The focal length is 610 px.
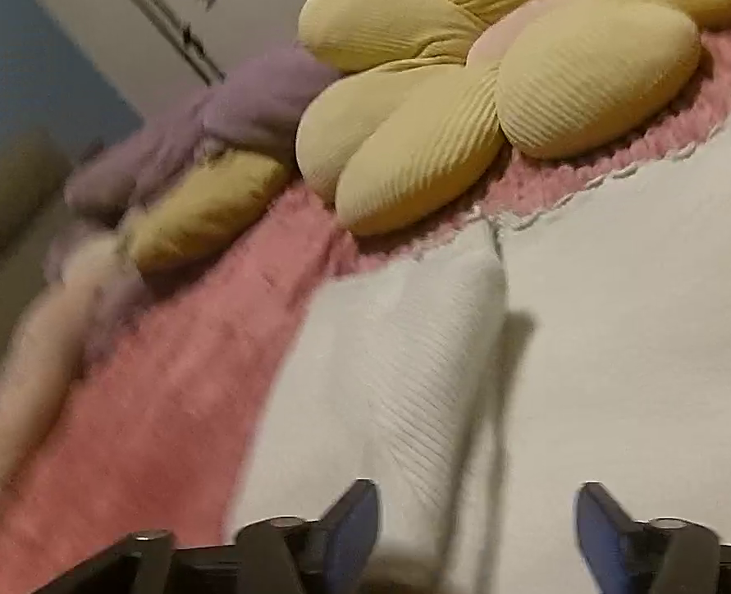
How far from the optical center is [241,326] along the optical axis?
57.5 cm

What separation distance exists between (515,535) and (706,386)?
83 millimetres

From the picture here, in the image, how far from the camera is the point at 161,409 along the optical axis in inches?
22.55

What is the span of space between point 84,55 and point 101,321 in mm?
1913

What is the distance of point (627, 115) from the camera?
0.33 meters

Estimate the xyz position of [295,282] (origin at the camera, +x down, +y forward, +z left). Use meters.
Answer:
(-0.013, 0.554, 0.063)

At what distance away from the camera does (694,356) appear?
0.19 metres

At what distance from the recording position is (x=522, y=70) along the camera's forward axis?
0.39m

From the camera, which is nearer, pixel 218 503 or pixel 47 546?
pixel 218 503

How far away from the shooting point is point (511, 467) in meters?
0.22

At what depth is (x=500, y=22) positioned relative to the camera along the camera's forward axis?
1.824 ft

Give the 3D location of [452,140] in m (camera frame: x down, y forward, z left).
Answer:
(-0.111, 0.421, -0.059)

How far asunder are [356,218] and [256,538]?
1.274 feet

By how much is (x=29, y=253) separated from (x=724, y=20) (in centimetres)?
174.8

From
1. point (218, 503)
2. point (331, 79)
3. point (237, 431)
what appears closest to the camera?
point (218, 503)

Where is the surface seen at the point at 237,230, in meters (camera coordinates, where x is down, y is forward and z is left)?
(-0.089, 0.801, 0.171)

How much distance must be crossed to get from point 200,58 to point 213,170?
1615 mm

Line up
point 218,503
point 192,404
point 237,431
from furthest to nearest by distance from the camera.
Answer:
point 192,404 > point 237,431 > point 218,503

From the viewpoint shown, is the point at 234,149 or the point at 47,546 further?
the point at 234,149

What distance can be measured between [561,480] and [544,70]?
0.28 metres

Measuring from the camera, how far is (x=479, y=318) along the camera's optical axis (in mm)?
236

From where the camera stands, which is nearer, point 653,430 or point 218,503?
point 653,430

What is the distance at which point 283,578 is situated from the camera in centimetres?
7.8
